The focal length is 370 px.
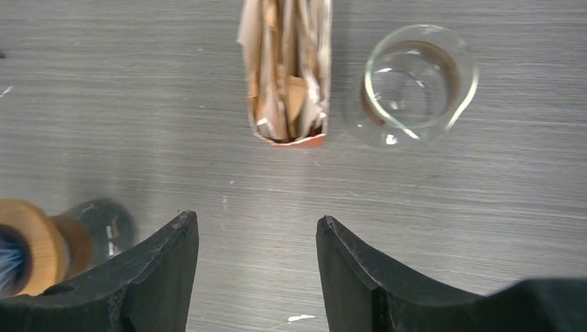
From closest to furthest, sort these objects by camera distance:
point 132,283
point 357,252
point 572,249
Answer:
1. point 132,283
2. point 357,252
3. point 572,249

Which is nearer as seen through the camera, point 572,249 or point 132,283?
point 132,283

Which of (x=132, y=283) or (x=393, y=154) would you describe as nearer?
(x=132, y=283)

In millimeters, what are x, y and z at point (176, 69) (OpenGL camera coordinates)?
(-134, 110, -415)

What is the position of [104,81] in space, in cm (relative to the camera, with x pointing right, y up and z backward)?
(-22.4, 9.9, -42.2)

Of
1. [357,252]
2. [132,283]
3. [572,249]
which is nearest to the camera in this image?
[132,283]

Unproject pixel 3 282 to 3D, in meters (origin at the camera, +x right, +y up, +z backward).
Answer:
(-0.197, -0.079, -0.232)

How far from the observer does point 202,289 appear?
41.1cm

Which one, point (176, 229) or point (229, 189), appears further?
point (229, 189)

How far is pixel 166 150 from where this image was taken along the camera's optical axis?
41.5 cm

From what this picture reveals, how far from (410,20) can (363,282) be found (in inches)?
14.82

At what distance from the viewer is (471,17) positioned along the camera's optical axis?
0.391m

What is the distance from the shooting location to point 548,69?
1.263ft

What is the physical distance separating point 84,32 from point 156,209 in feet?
0.751

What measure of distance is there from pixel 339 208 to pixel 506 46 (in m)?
0.231

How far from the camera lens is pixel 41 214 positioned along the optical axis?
0.283 metres

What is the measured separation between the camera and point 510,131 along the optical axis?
38.7 cm

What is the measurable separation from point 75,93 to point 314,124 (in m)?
0.322

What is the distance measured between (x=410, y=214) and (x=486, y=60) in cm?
17.2

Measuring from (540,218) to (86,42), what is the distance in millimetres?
531

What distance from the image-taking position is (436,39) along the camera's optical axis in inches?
11.03

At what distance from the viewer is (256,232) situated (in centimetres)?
40.6

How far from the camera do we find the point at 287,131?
277 mm
